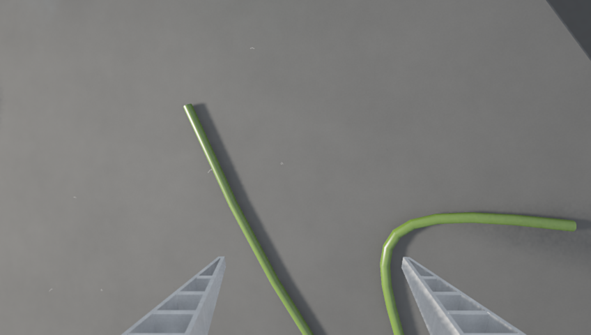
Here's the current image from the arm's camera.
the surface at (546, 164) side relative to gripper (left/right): right
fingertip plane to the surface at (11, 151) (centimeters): 13
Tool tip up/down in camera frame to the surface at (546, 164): up
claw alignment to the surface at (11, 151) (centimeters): 24 to the left, then 2 up
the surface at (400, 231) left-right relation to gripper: right
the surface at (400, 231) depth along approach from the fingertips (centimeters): 4
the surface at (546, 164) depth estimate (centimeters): 16
